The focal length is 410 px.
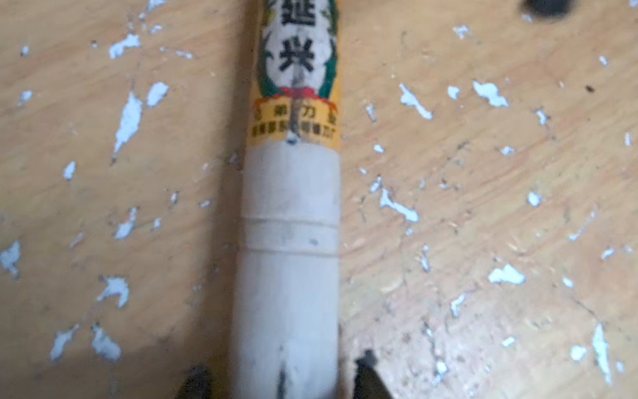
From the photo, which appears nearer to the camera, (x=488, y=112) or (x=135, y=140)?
(x=135, y=140)

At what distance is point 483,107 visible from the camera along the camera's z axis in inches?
4.94

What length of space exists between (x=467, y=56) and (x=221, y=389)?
0.11 m

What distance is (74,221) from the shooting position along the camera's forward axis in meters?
0.10

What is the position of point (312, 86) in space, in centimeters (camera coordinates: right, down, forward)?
(-0.2, -2.4, 9.1)

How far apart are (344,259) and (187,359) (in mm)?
46

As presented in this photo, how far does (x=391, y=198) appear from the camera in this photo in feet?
0.38

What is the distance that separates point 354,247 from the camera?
0.368 feet

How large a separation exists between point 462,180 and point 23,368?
12.0cm

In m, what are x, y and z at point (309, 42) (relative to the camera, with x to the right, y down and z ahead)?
(-0.002, -0.035, 0.093)

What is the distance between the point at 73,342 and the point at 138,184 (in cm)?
3.7

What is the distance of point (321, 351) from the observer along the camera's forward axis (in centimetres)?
9.1

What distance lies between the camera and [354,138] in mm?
115

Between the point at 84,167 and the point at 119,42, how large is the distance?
3.3 cm

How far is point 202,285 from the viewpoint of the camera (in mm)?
102

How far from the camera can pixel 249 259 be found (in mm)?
90

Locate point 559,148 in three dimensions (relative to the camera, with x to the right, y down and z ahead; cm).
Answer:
(7.1, -1.5, 13.0)

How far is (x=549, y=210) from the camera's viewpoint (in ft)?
0.42

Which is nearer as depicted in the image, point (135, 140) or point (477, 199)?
point (135, 140)

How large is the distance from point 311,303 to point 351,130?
1.87 inches

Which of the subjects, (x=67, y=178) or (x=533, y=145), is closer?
(x=67, y=178)
